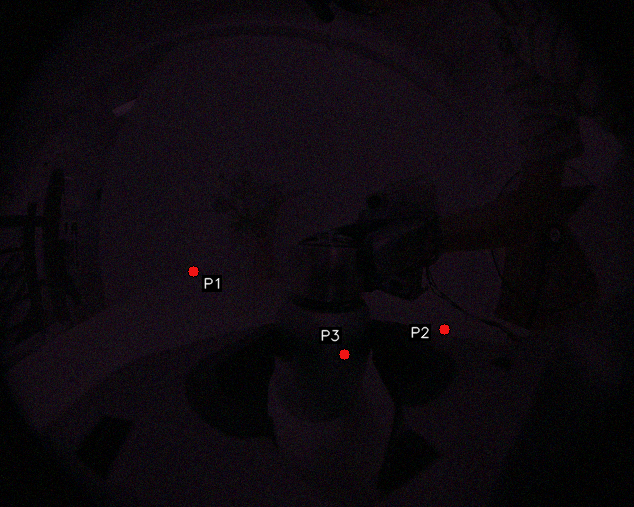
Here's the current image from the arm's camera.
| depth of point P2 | 23.8 centimetres |
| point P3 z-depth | 8.8 centimetres |
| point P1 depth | 42.1 centimetres |
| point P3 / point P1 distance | 55.5 centimetres |
